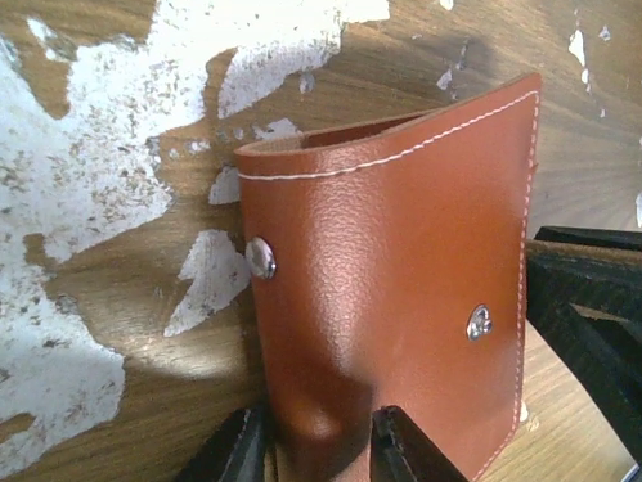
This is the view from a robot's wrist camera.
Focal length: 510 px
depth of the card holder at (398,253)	8.3cm
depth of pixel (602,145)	18.3cm
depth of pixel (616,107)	18.4cm
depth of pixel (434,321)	9.9cm
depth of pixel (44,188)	6.2cm
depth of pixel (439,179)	8.6cm
